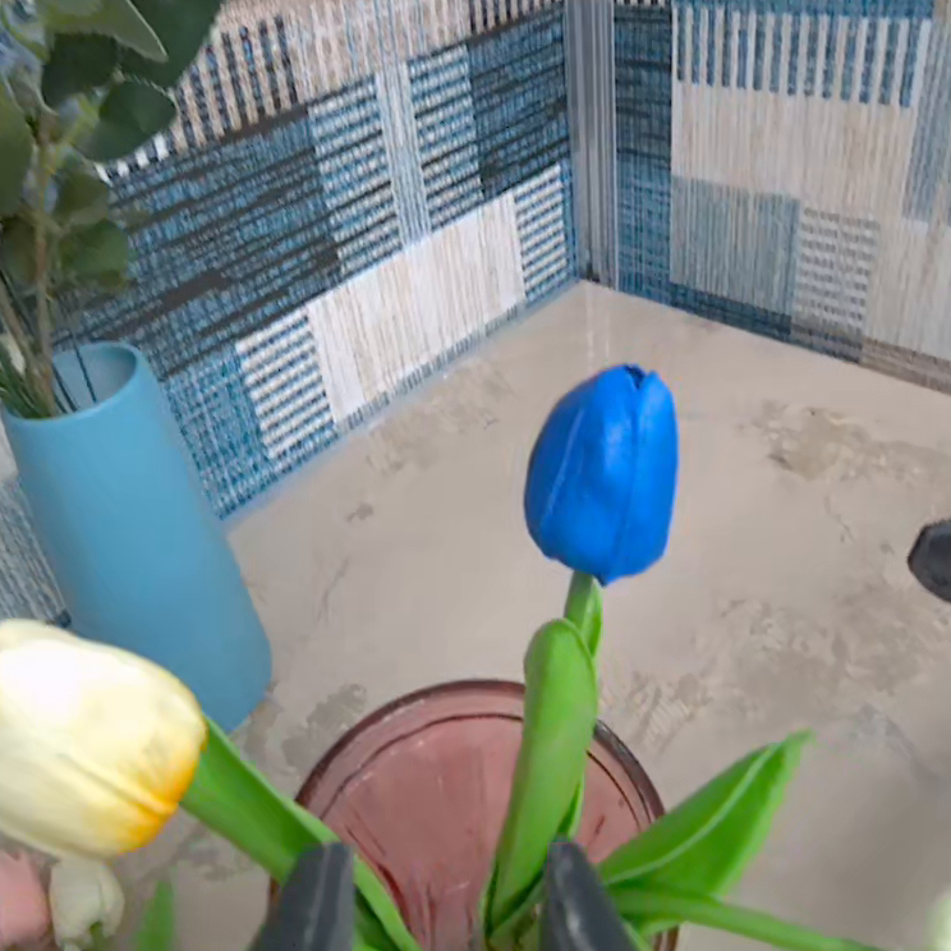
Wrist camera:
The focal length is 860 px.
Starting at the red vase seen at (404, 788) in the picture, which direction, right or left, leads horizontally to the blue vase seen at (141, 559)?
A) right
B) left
B

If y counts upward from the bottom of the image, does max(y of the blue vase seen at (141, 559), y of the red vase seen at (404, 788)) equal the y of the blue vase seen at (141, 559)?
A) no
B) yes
B

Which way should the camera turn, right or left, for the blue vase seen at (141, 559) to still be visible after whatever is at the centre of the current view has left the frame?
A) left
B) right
A

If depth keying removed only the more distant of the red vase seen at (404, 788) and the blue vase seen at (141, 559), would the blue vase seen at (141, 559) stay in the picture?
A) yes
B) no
B

